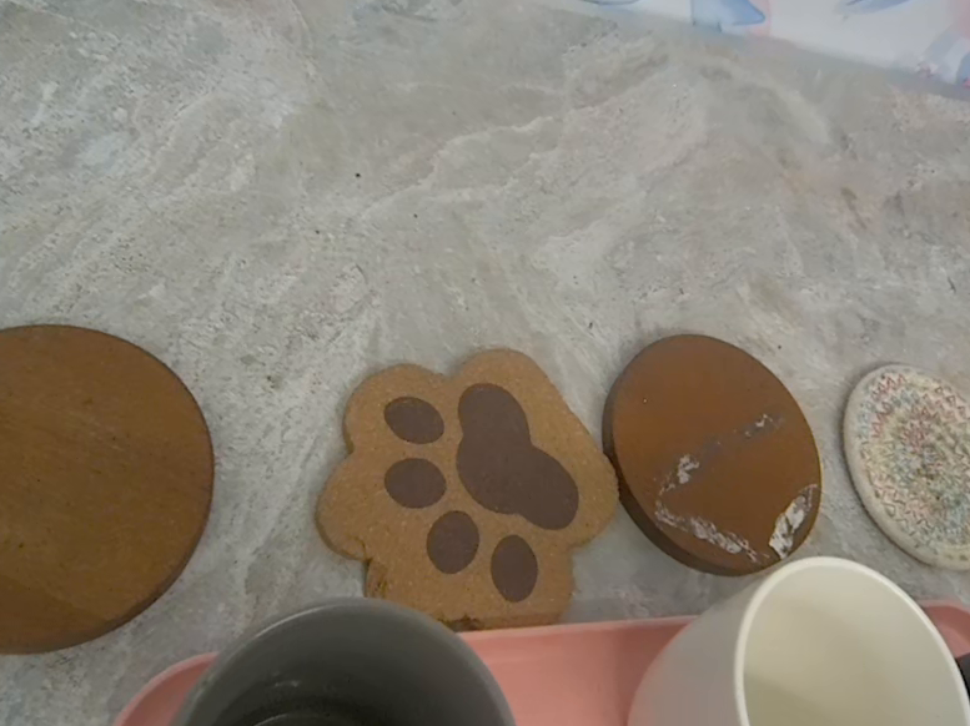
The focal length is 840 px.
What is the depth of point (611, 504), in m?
0.351
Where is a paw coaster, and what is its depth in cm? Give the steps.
Location: (472, 490)
Endpoints: (346, 438), (600, 531)
Apparent size = sqrt((600 - 346)^2 + (531 - 438)^2) = 270 px
Physical size: about 10.8 cm
Distance from the camera = focal length * physical size / apparent size = 840 * 10.8 / 270 = 33.6 cm
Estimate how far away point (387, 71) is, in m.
0.421
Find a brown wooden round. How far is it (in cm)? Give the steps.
Location: (31, 453)
Endpoints: (28, 327), (28, 651)
Apparent size = 651 - 327 = 324 px
Physical size: about 10.5 cm
Distance from the camera = focal length * physical size / apparent size = 840 * 10.5 / 324 = 27.2 cm
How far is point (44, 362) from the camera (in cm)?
29.6
